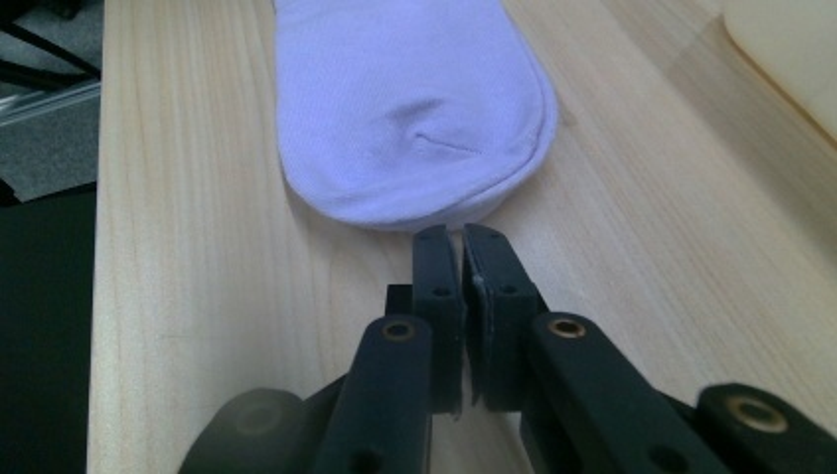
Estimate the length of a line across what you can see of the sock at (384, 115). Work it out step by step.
Real size ~ 8.5 cm
Edges: (277, 115), (557, 115)
Apparent size = 557 - 277 = 280 px
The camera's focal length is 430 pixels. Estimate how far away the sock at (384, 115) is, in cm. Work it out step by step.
Depth = focal length * real size / apparent size = 430 * 8.5 / 280 = 13.1 cm
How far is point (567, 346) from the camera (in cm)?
6.5
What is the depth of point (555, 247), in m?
0.118
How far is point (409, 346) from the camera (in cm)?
6.5
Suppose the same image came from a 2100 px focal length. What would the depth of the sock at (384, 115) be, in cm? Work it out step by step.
Depth = focal length * real size / apparent size = 2100 * 8.5 / 280 = 63.8 cm
